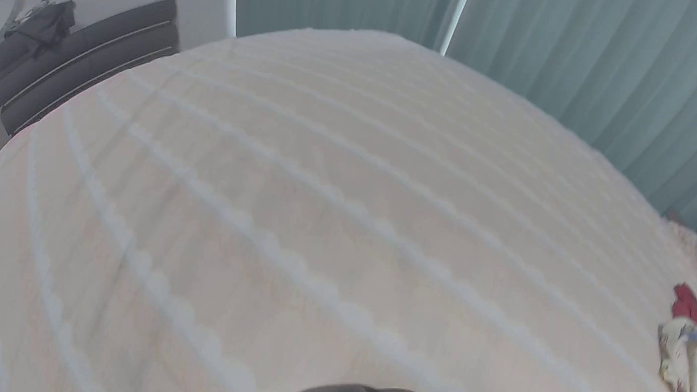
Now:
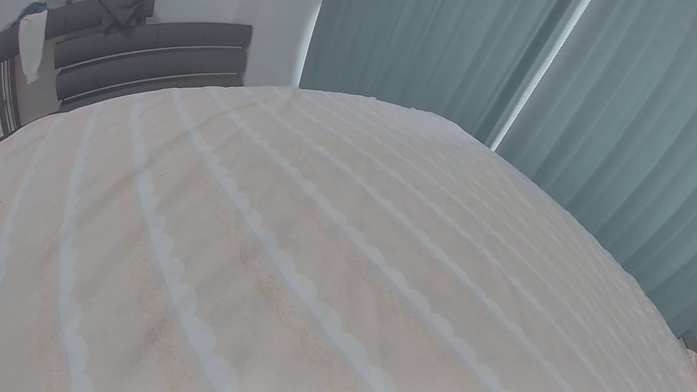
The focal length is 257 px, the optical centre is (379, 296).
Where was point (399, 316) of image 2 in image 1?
[340, 155]
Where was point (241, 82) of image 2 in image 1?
[177, 51]
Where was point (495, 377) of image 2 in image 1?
[427, 187]
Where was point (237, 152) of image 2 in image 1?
[199, 90]
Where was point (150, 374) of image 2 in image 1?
[170, 211]
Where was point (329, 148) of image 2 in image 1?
[273, 70]
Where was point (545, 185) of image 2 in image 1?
[501, 78]
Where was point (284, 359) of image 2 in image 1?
[259, 184]
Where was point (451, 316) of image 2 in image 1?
[385, 154]
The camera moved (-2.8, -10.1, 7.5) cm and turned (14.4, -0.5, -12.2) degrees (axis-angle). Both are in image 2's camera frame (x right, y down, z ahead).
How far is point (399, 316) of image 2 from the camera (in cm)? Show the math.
Same point in image 1: (340, 155)
Lens distortion: too large to triangulate
Depth by eye ≈ 19.8 cm
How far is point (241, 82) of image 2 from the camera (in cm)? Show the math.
Same point in image 1: (177, 51)
Lens distortion: too large to triangulate
Depth by eye ≈ 131.1 cm
